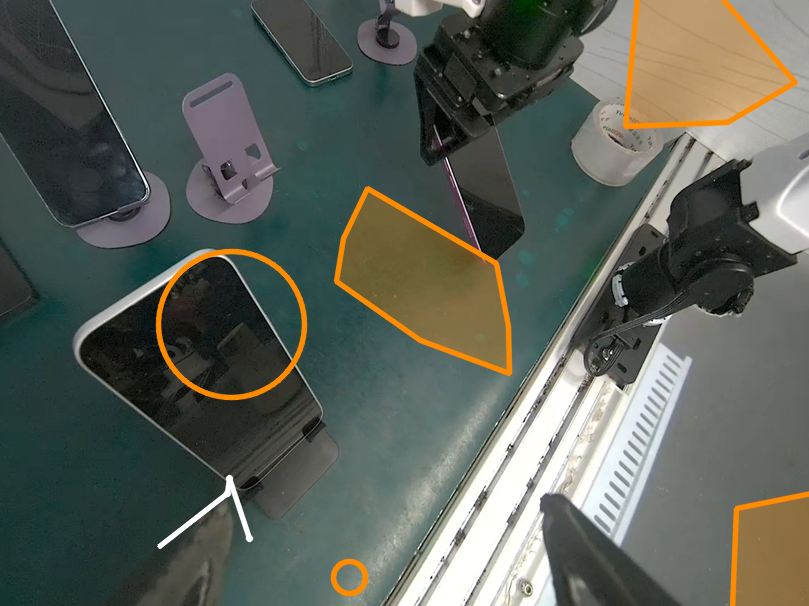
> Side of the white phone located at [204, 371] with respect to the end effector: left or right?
Easy: left.
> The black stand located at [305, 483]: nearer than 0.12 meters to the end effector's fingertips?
No.
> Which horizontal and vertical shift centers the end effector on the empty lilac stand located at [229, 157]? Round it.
Translate 0.13 meters left and 0.06 meters up.
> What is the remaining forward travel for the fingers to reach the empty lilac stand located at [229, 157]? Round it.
Around 0.28 meters forward.
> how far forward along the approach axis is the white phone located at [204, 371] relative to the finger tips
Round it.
Approx. 0.09 meters.
